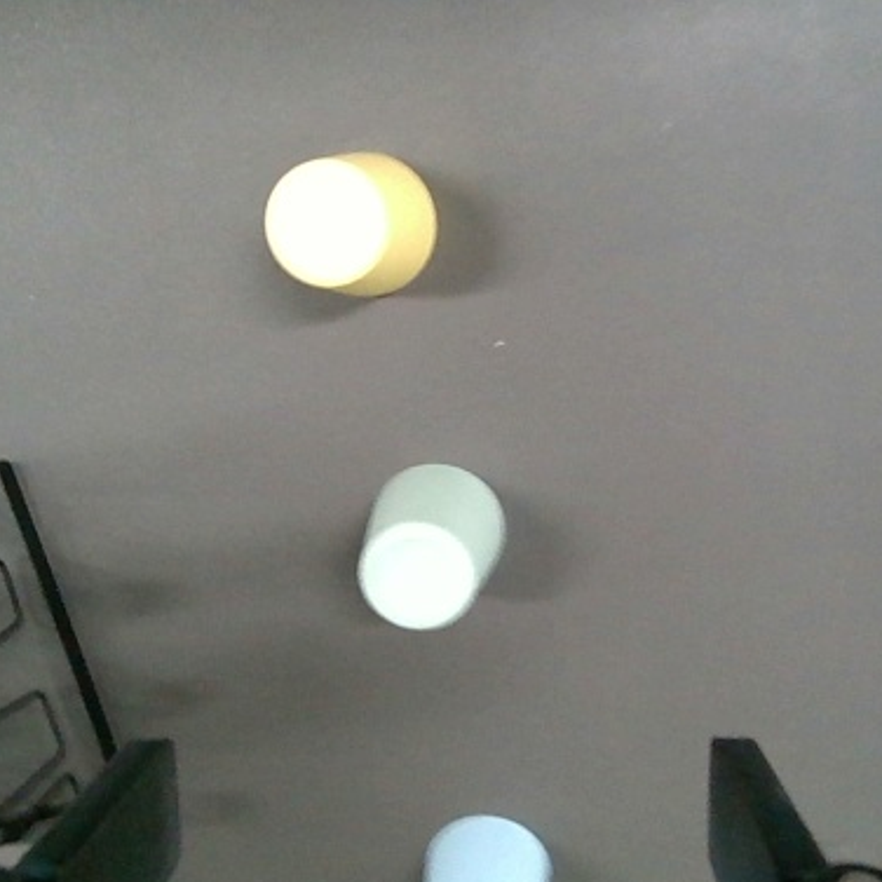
Question: Do you know how wide the yellow cup is?
Answer: 2.5 inches

Question: Tell me the distance from the viewpoint to the yellow cup.
Answer: 16.0 inches

